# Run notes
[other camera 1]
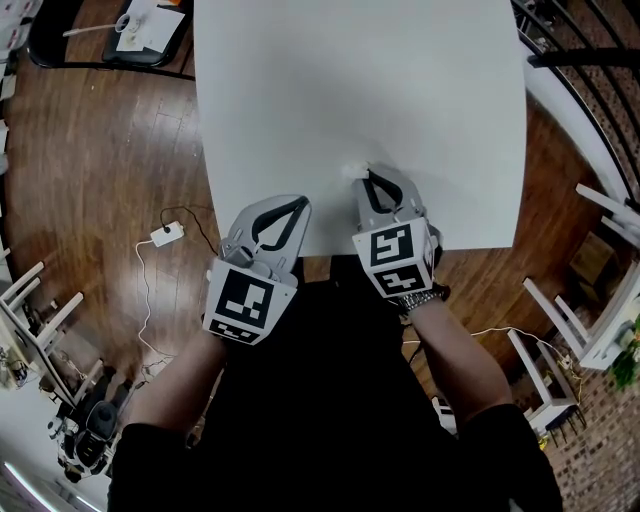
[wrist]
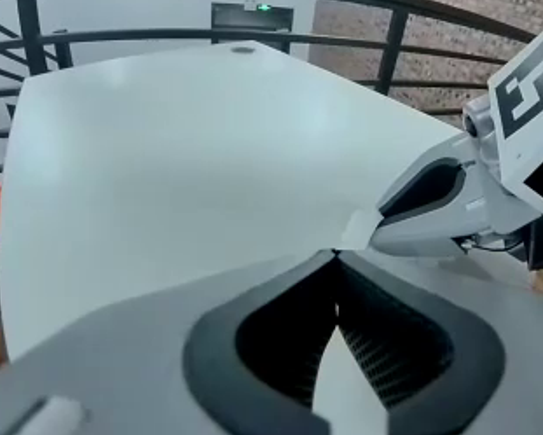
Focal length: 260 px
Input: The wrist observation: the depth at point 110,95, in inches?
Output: Around 16.3 inches.
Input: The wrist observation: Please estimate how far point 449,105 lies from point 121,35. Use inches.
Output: Around 114.7 inches.
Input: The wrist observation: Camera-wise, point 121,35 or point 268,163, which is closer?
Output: Point 268,163.
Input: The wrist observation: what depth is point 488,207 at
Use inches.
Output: Around 4.6 inches.
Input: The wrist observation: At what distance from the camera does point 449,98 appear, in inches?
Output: Around 86.4 inches.
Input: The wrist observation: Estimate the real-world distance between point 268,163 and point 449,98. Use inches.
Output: Around 113.9 inches.
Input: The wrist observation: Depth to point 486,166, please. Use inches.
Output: Around 4.9 inches.
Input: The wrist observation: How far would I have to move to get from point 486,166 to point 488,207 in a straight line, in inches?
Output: Around 1.1 inches.
